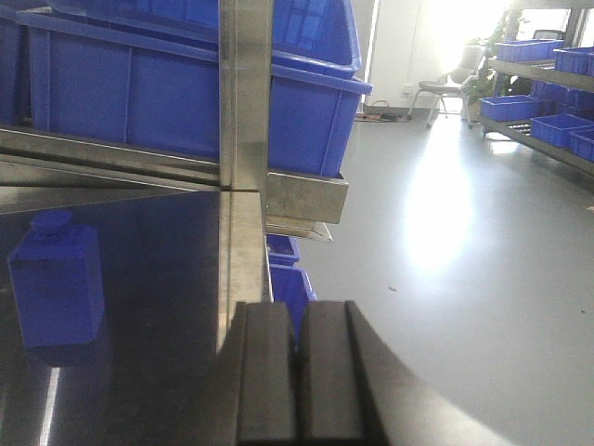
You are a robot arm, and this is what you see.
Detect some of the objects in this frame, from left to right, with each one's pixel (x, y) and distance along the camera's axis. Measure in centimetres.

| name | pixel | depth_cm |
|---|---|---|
| large blue plastic bin | [14, 43] | 61.7 |
| metal shelf rack | [38, 170] | 57.2 |
| large blue plastic bin | [55, 269] | 28.7 |
| large blue plastic bin | [97, 82] | 59.7 |
| small blue plastic bin | [290, 285] | 114.0 |
| small blue plastic bin | [581, 143] | 277.0 |

